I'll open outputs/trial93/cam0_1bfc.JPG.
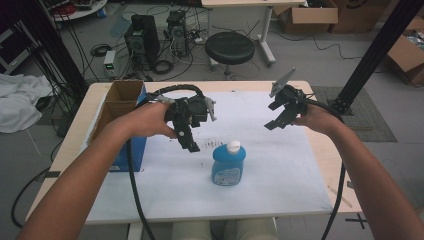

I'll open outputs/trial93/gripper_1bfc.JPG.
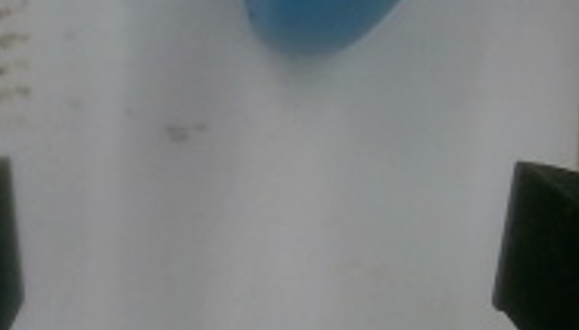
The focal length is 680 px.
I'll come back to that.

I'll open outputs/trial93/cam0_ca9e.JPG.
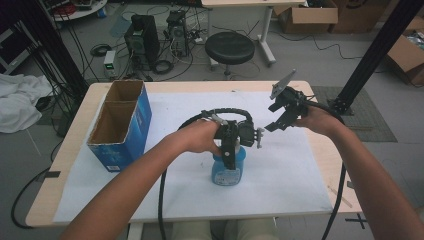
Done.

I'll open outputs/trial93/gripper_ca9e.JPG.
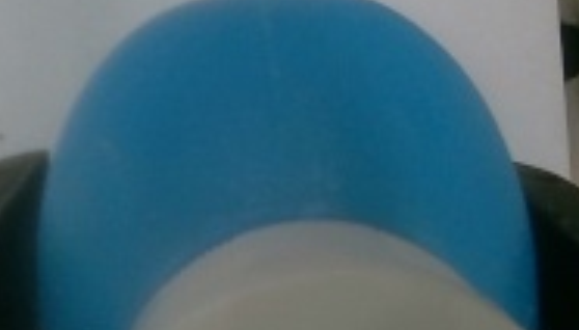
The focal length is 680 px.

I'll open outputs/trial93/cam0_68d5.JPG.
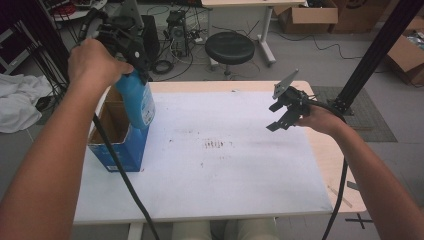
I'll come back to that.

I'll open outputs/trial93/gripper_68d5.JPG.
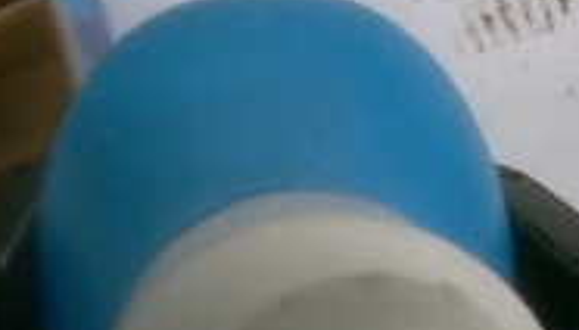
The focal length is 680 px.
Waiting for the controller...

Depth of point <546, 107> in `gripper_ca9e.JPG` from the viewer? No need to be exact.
9 inches
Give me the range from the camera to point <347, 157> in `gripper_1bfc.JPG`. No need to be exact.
11 inches
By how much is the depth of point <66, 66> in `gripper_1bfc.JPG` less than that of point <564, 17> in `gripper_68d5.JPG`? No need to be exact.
6 inches
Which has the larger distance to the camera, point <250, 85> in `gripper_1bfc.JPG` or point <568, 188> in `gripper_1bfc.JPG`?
point <250, 85> in `gripper_1bfc.JPG`
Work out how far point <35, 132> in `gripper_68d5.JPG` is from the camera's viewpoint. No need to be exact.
16 inches
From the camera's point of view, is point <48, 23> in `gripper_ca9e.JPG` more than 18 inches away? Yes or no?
no
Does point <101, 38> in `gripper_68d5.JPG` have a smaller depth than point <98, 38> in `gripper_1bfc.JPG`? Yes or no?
no
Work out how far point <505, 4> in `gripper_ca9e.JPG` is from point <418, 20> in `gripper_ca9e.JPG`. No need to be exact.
1 inch
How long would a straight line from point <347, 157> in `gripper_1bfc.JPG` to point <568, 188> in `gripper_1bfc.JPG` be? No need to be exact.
7 inches
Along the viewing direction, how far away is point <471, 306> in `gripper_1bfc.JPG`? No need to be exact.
11 inches
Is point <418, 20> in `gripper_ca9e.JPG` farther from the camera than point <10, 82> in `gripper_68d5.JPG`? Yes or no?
no
